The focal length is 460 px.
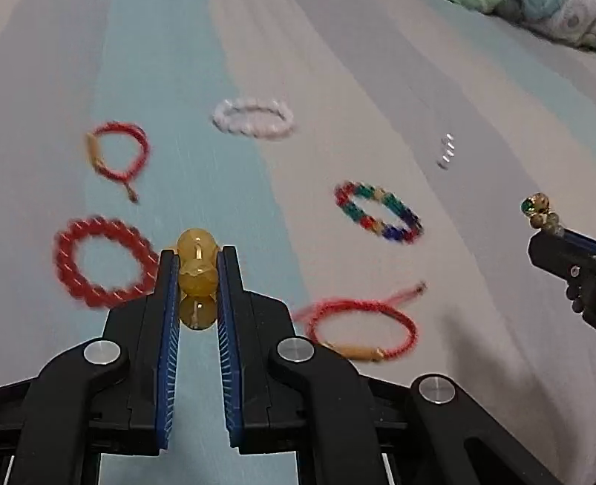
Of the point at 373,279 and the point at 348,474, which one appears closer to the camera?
the point at 348,474

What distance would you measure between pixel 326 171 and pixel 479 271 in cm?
16.0

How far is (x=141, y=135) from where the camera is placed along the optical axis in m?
0.374

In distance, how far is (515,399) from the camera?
29.6cm

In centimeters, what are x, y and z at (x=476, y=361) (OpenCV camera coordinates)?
(13.2, 8.9, 30.9)

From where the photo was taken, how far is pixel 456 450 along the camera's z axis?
61 mm

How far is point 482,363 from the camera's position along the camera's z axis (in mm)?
310

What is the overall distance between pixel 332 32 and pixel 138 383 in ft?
2.063

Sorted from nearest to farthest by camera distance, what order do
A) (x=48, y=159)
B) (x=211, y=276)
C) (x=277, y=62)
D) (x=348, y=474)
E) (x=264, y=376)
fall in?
(x=348, y=474) → (x=264, y=376) → (x=211, y=276) → (x=48, y=159) → (x=277, y=62)

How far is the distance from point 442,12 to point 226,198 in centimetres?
67.5

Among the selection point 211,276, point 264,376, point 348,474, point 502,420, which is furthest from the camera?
point 502,420

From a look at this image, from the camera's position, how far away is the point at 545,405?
296 millimetres

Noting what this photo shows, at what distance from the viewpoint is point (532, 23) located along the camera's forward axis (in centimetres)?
82.2

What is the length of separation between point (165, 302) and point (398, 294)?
257 mm

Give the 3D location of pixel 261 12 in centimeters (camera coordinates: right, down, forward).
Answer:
(-4.4, -33.6, 61.2)

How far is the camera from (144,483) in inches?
8.51

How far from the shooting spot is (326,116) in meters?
0.454

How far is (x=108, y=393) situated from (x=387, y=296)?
275mm

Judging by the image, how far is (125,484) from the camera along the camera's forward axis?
0.699 ft

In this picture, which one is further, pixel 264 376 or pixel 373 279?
pixel 373 279

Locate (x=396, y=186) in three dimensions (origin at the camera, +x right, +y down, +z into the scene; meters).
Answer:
(0.090, -0.048, 0.404)

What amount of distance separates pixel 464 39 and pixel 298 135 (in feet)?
1.555

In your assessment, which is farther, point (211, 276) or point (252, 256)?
point (252, 256)
